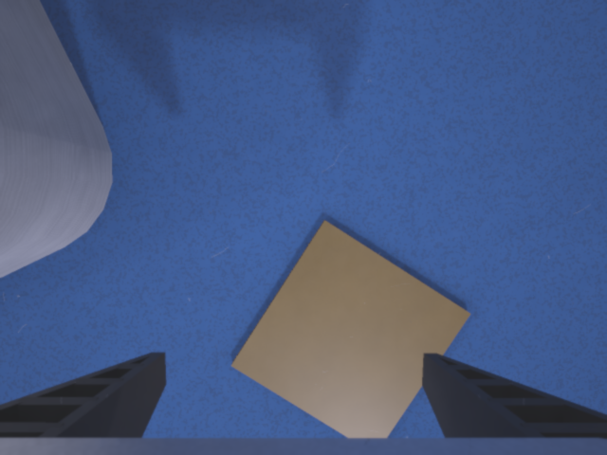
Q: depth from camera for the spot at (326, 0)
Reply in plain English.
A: The depth of the spot at (326, 0) is 0.230 m.
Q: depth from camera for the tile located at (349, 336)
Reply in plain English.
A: The depth of the tile located at (349, 336) is 0.239 m.
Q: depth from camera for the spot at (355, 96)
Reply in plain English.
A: The depth of the spot at (355, 96) is 0.234 m.
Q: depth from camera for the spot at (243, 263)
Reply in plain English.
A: The depth of the spot at (243, 263) is 0.241 m.
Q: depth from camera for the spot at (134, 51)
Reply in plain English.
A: The depth of the spot at (134, 51) is 0.231 m.
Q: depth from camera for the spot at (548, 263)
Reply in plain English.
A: The depth of the spot at (548, 263) is 0.242 m.
